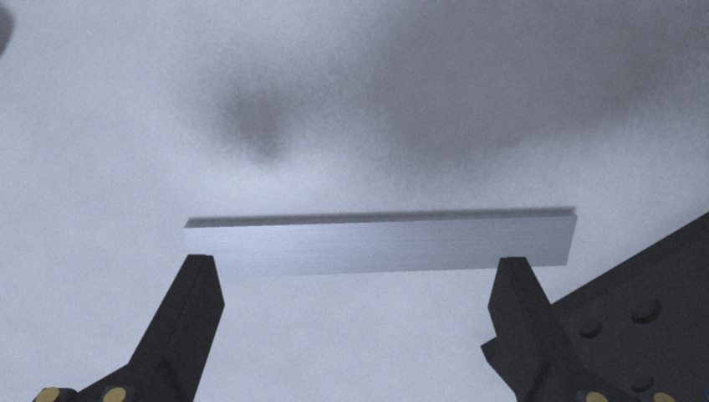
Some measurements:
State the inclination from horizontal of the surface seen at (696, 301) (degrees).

0

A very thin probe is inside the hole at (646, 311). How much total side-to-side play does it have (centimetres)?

2

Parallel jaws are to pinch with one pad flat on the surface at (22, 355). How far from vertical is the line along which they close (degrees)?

0

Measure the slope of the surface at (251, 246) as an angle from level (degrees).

0

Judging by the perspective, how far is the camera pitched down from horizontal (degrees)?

65

